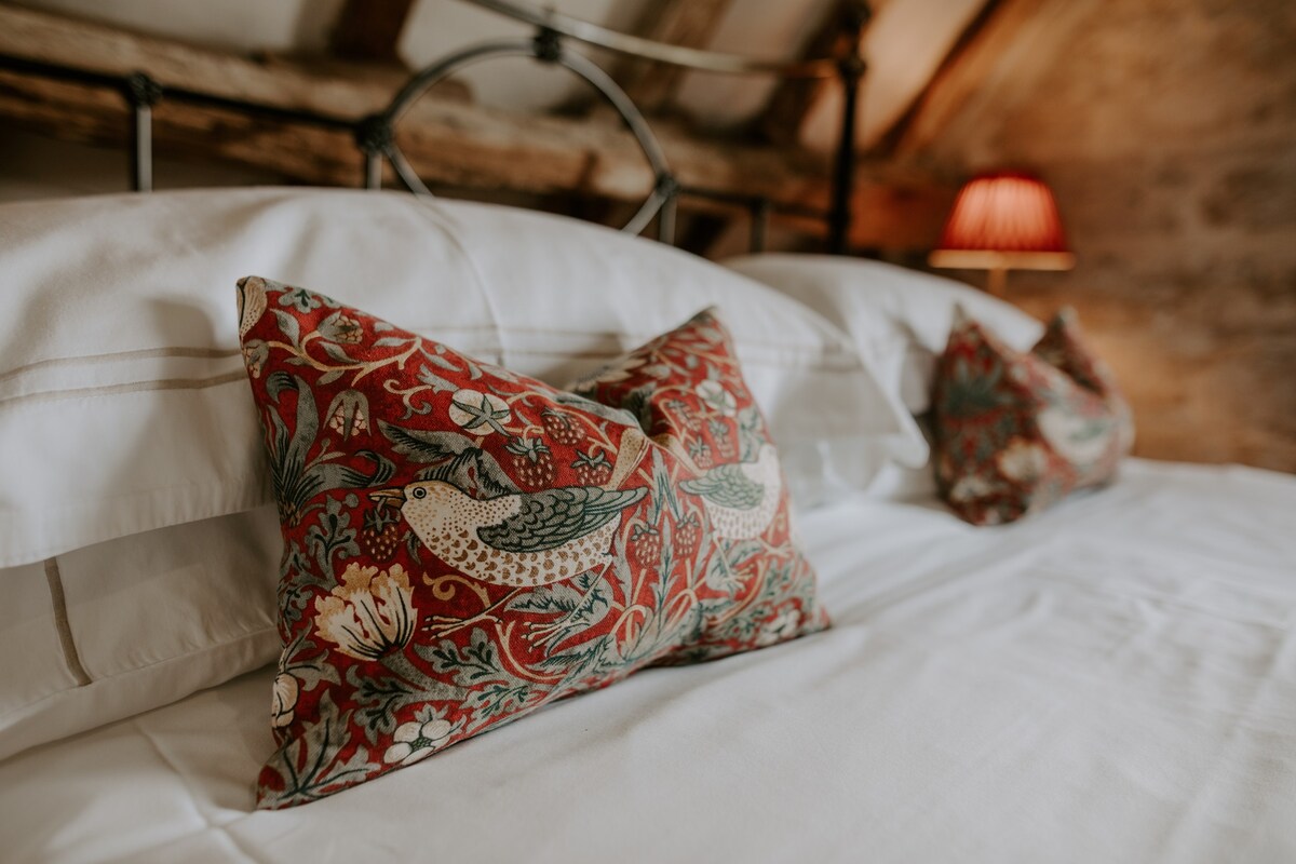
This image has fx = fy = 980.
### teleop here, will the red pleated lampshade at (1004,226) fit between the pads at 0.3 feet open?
Nope

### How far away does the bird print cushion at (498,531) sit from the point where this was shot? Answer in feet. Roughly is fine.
I'd say 2 feet.

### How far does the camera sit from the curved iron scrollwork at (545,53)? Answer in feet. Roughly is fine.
Close to 4 feet.

